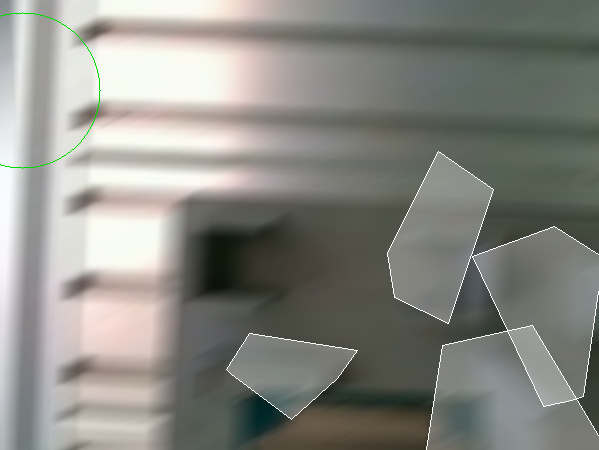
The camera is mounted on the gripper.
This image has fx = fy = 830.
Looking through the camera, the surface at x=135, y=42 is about 39.0 centimetres away.
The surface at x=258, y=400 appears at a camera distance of 17.2 centimetres.
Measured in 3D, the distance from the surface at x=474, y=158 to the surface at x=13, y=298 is 22.5 centimetres.
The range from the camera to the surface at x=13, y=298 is 39.4 centimetres.
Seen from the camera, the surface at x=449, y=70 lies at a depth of 38.3 centimetres.
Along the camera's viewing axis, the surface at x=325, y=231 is 38.1 centimetres out.
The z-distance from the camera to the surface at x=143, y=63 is 39.0 centimetres.
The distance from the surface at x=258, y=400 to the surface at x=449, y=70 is 24.9 centimetres.
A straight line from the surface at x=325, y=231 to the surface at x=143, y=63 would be 11.7 centimetres long.
